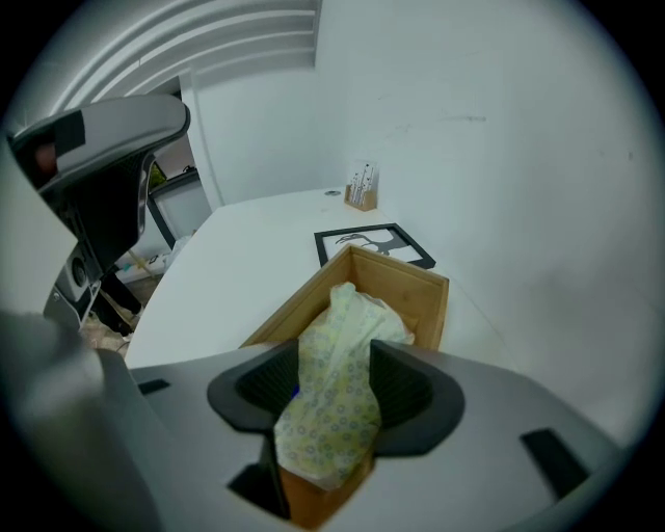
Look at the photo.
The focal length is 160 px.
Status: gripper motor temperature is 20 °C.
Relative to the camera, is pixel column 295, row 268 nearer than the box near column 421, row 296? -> no
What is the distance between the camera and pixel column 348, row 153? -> Maybe 0.574 m.
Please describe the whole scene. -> A gripper with black fingers is over a white table, with a pale yellow-green patterned cloth-like item between its fingers and an open wooden box just beyond. Behind the box are a black-framed picture and a small holder against a white wall. Part of another dark and grey device is visible on the left.
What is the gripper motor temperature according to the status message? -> The gripper motor temperature is 20 °C.
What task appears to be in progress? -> The gripper seems to be putting a soft patterned item into an open wooden box or taking it out.
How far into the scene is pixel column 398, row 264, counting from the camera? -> 0.157 m from the camera.
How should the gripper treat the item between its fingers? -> Hold it gently but firmly, since it looks soft and could slip or snag.
